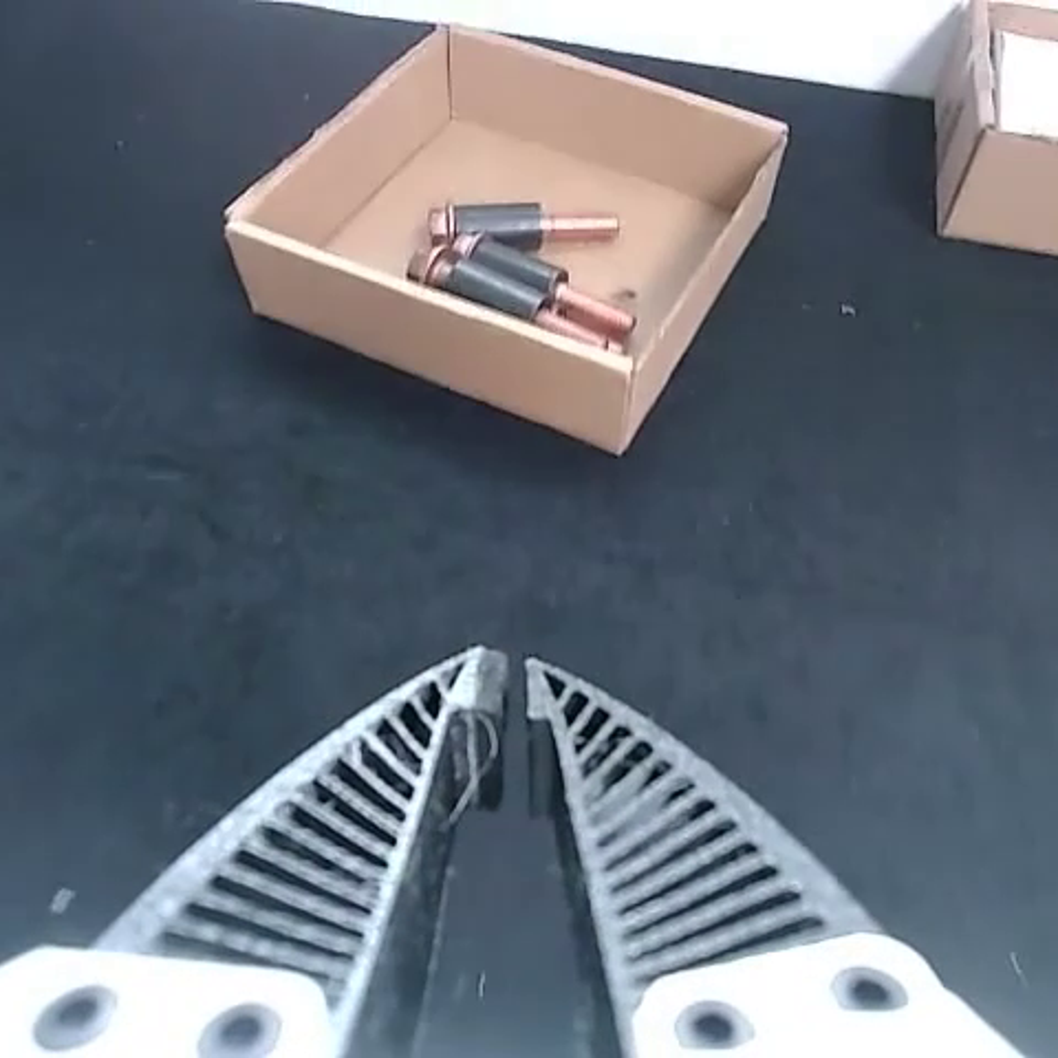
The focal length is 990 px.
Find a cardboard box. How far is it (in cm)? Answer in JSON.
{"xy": [479, 120], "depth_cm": 44.5}
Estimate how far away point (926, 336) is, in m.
0.387
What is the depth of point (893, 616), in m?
0.309
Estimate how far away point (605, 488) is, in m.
0.333
